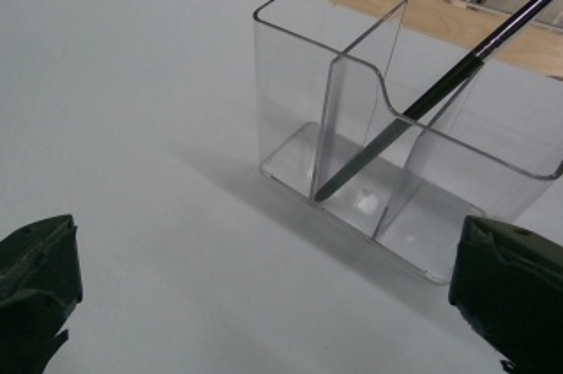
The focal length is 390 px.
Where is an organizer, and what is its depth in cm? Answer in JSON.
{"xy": [348, 66], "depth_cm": 14.3}
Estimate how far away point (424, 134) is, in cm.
13.8
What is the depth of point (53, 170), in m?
0.263
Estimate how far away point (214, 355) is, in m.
0.184
